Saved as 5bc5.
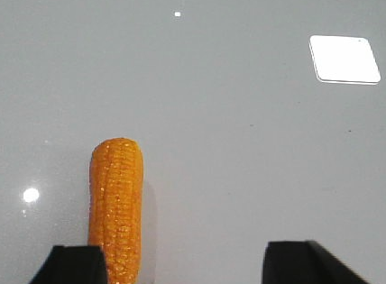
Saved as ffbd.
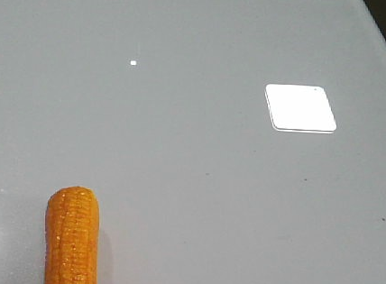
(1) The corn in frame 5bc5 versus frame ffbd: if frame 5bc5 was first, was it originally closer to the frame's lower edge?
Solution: no
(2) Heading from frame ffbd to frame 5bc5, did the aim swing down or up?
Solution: down
